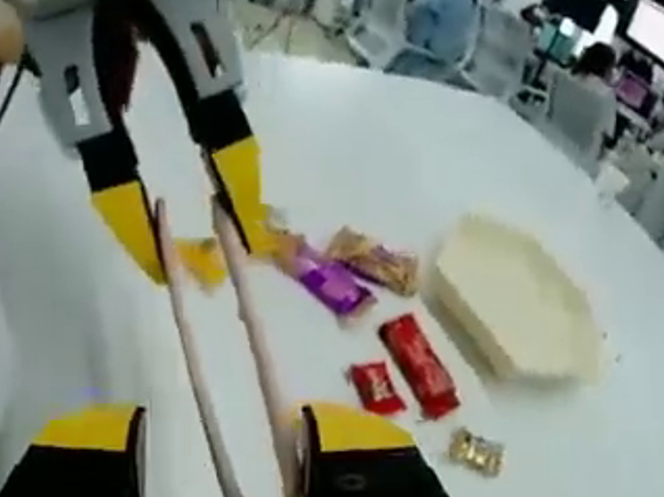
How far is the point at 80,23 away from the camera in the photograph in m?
0.142

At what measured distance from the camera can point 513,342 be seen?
38.0 cm

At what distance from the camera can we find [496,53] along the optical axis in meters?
2.328

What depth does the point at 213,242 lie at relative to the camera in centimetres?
31.2

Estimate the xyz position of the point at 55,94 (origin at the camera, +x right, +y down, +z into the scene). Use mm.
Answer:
(-110, -62, 145)

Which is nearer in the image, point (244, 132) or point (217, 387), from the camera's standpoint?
point (244, 132)

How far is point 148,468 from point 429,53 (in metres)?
2.062

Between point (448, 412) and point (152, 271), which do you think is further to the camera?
point (448, 412)

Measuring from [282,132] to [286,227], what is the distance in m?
0.195

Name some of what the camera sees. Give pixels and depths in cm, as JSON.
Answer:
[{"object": "red snack wrappers", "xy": [419, 367], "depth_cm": 30.8}, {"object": "purple wrapper", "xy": [334, 285], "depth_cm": 33.4}]

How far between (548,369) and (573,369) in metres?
0.040

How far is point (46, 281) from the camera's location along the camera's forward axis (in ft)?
0.813

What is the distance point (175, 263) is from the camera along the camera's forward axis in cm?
17.3

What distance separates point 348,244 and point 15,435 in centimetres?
28.6

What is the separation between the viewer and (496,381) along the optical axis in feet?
1.126

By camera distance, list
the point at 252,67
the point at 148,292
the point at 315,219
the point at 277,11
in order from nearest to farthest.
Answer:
the point at 148,292, the point at 315,219, the point at 252,67, the point at 277,11

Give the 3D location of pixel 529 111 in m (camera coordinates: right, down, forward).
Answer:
(1.151, -0.717, 2.229)

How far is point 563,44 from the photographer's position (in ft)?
10.559
